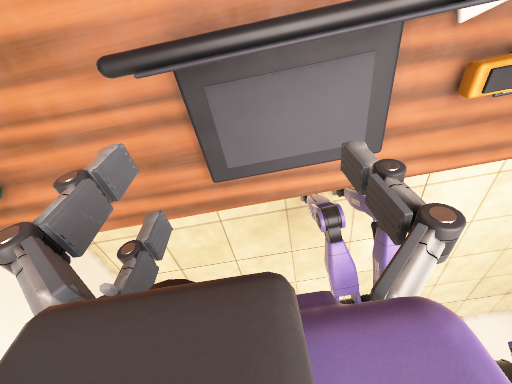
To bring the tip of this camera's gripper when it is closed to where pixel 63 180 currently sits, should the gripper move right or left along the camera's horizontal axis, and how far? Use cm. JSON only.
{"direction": "left", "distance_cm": 8.0}

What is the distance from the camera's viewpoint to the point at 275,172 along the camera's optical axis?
368 millimetres

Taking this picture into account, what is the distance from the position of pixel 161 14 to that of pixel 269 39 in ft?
0.609

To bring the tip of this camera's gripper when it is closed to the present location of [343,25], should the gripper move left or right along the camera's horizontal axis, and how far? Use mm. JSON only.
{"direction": "right", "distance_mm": 55}

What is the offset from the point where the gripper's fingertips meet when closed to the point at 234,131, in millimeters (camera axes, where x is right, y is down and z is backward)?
(-20, -68, -152)

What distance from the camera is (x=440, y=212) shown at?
0.088 meters

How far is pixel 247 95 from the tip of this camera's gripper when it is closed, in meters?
0.163

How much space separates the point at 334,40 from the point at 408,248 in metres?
0.254

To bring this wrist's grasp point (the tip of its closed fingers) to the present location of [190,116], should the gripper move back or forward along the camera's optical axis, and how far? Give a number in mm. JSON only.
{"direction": "forward", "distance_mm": 139}

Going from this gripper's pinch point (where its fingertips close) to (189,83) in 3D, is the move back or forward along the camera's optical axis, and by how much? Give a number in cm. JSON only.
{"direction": "forward", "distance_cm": 11.5}

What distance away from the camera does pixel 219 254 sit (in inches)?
65.02

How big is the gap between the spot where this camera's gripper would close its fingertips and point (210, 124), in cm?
17.2

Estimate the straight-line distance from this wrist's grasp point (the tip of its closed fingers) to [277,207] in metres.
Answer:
1.270

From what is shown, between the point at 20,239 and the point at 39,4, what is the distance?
286 millimetres

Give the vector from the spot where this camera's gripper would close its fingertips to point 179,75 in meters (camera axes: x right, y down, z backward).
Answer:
(-0.079, -0.121, -0.109)

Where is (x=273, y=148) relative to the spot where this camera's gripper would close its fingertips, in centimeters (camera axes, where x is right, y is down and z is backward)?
(3.3, -4.9, -17.1)

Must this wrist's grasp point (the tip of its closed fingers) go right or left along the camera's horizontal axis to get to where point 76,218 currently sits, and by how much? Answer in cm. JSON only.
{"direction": "left", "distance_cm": 6.6}

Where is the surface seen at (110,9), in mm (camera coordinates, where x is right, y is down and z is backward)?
(-148, -186, -234)

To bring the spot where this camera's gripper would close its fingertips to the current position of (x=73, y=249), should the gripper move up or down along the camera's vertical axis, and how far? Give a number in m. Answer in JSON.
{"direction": "down", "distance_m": 0.035}

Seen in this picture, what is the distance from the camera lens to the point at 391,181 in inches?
4.22
